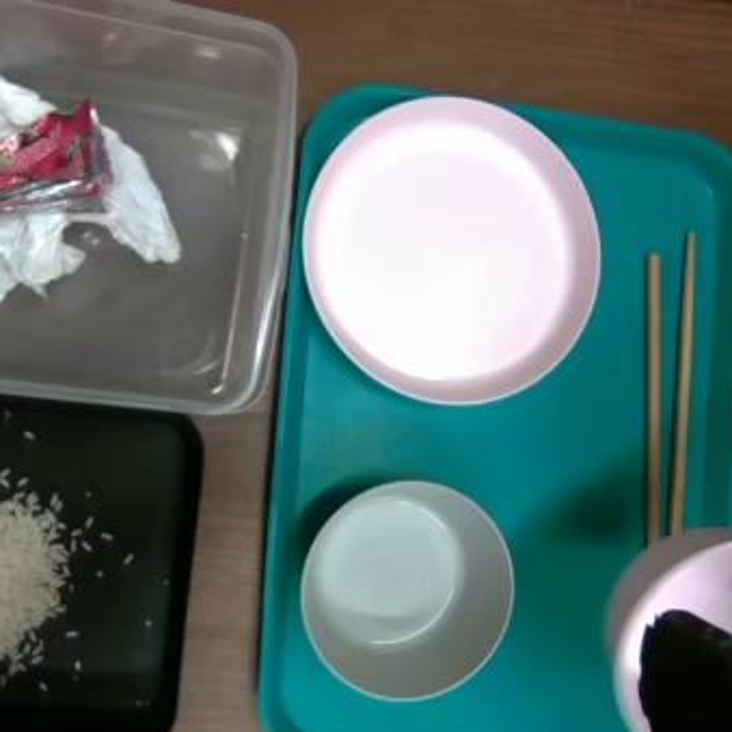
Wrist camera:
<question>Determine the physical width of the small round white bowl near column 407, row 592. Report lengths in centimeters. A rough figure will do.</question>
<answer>12 centimeters</answer>
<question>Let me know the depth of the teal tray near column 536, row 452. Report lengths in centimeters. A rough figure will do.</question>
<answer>45 centimeters</answer>
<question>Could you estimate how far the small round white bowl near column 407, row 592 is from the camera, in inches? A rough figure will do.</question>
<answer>17 inches</answer>
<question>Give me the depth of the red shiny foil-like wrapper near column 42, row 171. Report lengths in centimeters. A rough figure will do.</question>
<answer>36 centimeters</answer>
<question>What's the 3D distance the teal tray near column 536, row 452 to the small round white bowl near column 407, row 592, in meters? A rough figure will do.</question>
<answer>0.12 meters</answer>
